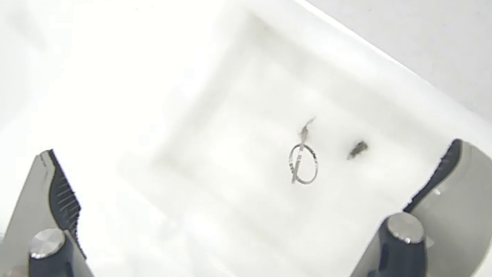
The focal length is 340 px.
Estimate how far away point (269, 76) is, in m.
0.232
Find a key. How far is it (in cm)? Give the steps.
Pixel: (304, 153)
Endpoints: (300, 130), (305, 185)
Size in pixels = √((305 − 300)² + (185 − 130)²) = 55 px
Physical size ≈ 3.8 cm
Distance = focal length × physical size / size in pixels = 340 × 3.8 / 55 = 23.5 cm
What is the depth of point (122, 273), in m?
0.287
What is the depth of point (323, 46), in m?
0.220
